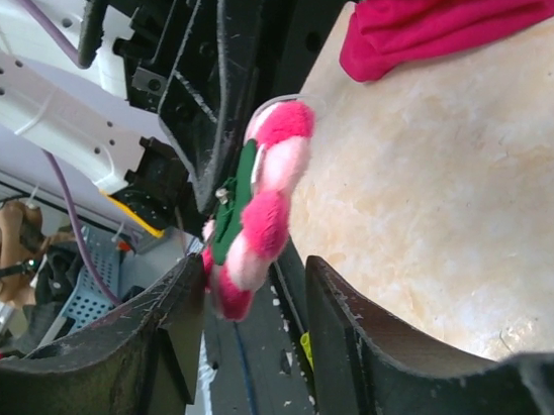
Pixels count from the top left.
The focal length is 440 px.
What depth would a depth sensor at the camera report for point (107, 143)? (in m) 0.459 meters from the camera.
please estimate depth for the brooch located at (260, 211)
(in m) That's 0.114 meters.
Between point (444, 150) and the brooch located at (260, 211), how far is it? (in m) They're about 0.248 meters apart.
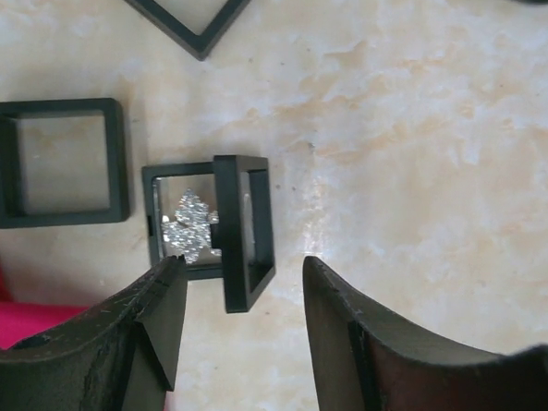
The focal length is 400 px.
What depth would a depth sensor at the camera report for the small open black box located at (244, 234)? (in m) 0.173 meters from the camera.
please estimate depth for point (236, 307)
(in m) That's 0.173 meters.
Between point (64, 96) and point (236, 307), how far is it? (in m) They're about 0.161 meters apart.
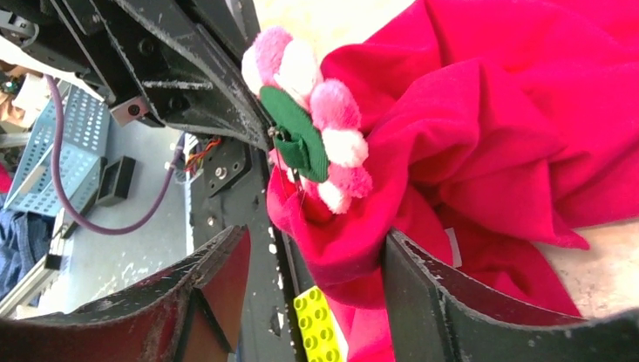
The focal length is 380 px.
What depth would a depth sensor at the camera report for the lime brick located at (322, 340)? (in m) 0.281 meters from the camera.
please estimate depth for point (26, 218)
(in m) That's 1.001 meters.
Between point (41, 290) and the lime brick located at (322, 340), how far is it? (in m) They're about 0.662 meters apart.
